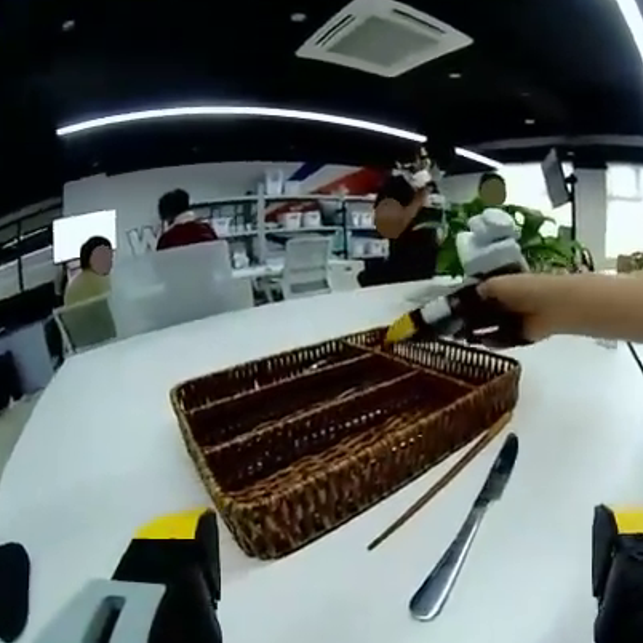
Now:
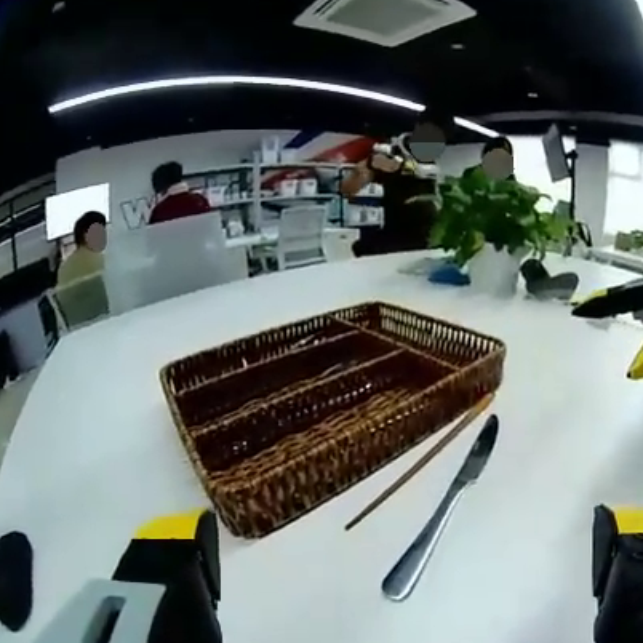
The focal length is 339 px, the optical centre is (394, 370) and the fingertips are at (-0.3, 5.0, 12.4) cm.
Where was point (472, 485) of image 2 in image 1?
[495, 503]
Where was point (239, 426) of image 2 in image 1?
[253, 445]
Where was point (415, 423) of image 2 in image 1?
[435, 442]
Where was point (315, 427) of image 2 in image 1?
[332, 449]
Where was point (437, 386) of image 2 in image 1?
[456, 404]
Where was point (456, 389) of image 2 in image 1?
[475, 407]
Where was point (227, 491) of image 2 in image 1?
[244, 508]
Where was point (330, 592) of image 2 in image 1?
[353, 614]
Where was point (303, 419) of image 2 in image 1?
[319, 440]
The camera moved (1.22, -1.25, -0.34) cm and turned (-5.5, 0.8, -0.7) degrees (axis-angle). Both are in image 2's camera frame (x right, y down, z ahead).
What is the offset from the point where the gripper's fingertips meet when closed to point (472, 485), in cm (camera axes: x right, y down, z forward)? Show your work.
Match in image 1: (495, 503)
Lens distortion: too large to triangulate
Depth ~ 25.8 cm
Right of the camera ~ 6.3 cm
Down from the camera ~ 9.3 cm
Offset = (right, down, depth) - fingertips = (6.3, 9.3, 25.8) - (-0.3, 5.0, 12.4) = (6.6, 4.3, 13.4) cm
Between the fingers? no
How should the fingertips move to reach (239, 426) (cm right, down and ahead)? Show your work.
Match in image 1: (253, 445)
Lens distortion: large, but it has little effect on this depth
Corrected for the turn = (253, 445) rotated by (5.5, -0.8, 0.7) degrees = (249, 410)
Parallax in y = 410 - 426 = -16 px
Pixels from centre = 410 - 370 = 40 px
Depth = (focal length * move down - pixels from centre * move ahead) / parallax = (339 * (-1.25) - 40 * (-0.34)) / (-16) = (-423.75 - (-13.6)) / (-16) = -410.15 / (-16) = 25.6 cm
Right of the camera ~ -12.8 cm
Down from the camera ~ 4.6 cm
Offset = (right, down, depth) - fingertips = (-12.8, 4.6, 25.6) - (-0.3, 5.0, 12.4) = (-12.5, -0.4, 13.2) cm
Between the fingers? no
